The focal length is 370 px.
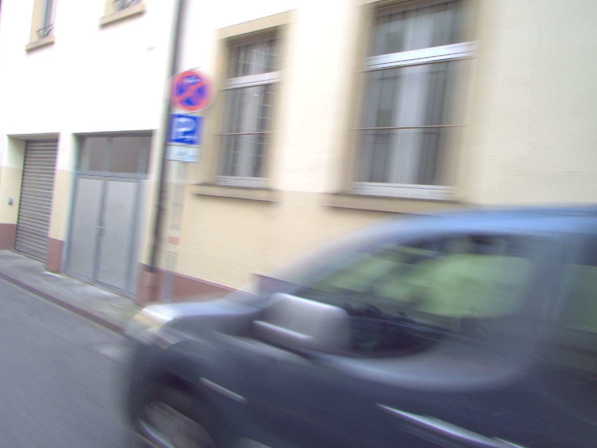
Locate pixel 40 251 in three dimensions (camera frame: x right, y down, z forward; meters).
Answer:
(-6.27, 0.64, 9.26)

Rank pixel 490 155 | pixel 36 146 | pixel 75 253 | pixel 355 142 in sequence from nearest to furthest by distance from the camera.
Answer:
pixel 490 155
pixel 355 142
pixel 75 253
pixel 36 146

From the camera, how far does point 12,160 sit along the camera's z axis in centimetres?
996

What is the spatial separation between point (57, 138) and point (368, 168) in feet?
26.0

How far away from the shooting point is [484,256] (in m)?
1.32

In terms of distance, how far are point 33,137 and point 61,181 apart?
221 centimetres

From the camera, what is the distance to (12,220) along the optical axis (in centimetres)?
1006

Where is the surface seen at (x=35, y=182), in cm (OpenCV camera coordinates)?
(-668, -102, 972)

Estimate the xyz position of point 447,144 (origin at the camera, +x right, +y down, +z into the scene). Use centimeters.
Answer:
(150, -76, 365)

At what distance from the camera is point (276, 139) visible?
4669 millimetres

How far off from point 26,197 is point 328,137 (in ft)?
31.3

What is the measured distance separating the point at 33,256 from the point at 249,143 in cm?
748

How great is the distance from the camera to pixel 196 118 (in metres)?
5.29

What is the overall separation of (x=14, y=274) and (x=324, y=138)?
6.89 m

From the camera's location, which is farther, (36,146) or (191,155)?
(36,146)

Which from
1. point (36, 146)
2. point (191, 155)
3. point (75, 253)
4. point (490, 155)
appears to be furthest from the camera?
point (36, 146)

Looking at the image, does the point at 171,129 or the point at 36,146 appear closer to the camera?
the point at 171,129

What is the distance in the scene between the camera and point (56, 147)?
912cm

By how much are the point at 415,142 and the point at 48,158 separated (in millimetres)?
9282

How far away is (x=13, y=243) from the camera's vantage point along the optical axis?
10.1 meters

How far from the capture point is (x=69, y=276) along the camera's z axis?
7.69m

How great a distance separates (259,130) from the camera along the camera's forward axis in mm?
4950

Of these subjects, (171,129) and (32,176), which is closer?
(171,129)
